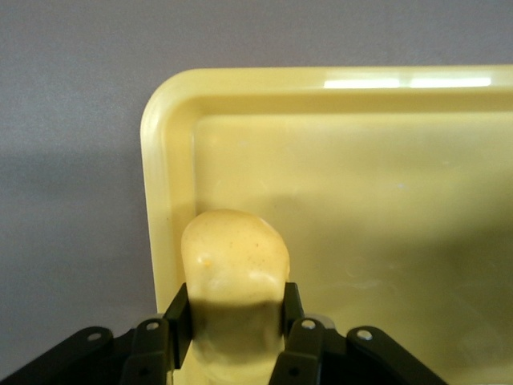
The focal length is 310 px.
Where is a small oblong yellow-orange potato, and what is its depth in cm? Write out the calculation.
Pixel: (234, 254)
Opposite edges: (189, 296), (282, 296)
Span in pixels = 282 − 189 = 93 px
Real span ≈ 4.4 cm
Distance = focal length × real span ÷ span in pixels = 310 × 4.4 ÷ 93 = 14.7 cm
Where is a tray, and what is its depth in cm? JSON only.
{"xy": [378, 168], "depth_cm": 21.6}
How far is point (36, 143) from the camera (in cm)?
21.5
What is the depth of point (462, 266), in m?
0.23
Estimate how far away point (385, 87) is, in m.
0.17
